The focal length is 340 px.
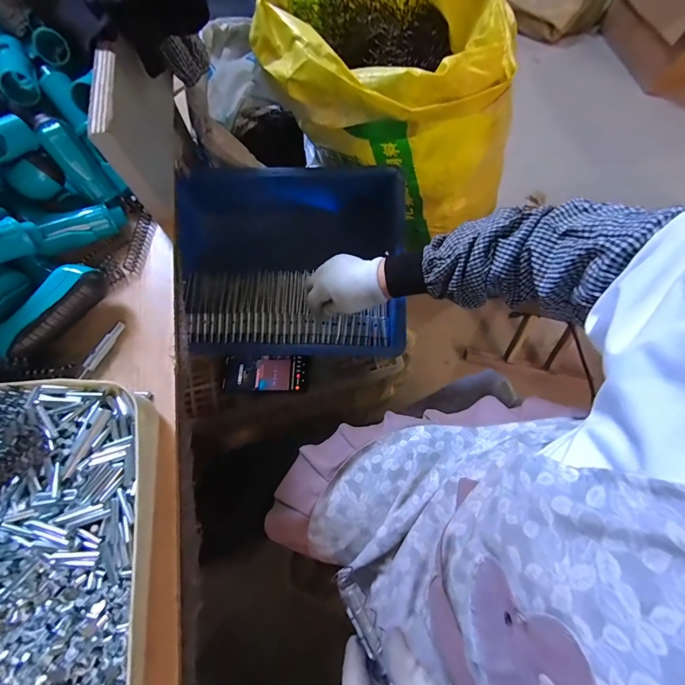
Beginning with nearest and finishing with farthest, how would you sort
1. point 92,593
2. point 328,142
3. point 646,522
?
point 646,522, point 92,593, point 328,142

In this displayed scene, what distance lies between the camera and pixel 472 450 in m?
0.403

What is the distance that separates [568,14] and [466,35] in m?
1.323

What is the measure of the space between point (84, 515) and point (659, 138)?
178.7 centimetres

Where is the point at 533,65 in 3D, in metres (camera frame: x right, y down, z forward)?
(0.723, -1.049, 1.289)

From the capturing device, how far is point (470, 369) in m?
0.898

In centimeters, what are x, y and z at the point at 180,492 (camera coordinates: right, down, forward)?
(-13.8, 12.7, 29.0)

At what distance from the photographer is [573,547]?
0.192 metres

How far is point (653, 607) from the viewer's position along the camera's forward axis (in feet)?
0.517

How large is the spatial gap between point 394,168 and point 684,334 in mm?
452

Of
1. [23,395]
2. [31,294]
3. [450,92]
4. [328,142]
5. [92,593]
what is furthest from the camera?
[328,142]

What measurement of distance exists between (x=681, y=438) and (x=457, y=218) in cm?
59.5

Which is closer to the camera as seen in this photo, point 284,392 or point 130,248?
point 130,248

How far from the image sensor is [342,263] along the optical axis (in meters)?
0.489

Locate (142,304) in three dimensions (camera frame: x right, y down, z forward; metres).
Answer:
(-0.200, -0.038, 0.341)

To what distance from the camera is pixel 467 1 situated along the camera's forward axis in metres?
0.487

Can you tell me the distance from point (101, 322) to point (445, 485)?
1.314 feet

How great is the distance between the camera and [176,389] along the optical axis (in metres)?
0.319

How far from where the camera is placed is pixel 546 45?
1336 mm

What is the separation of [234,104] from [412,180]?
580 mm

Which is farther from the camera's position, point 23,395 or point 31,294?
point 31,294

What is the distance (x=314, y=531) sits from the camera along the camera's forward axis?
438 millimetres
